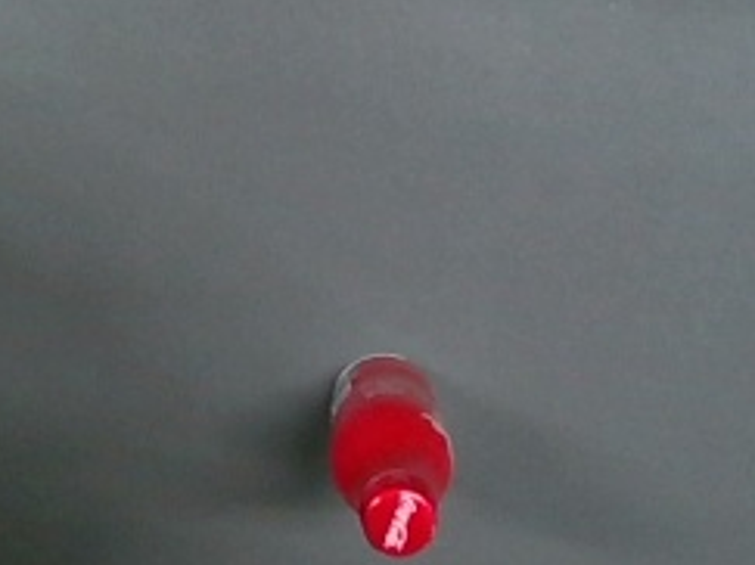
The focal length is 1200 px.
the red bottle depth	474 millimetres
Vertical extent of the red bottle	189 millimetres
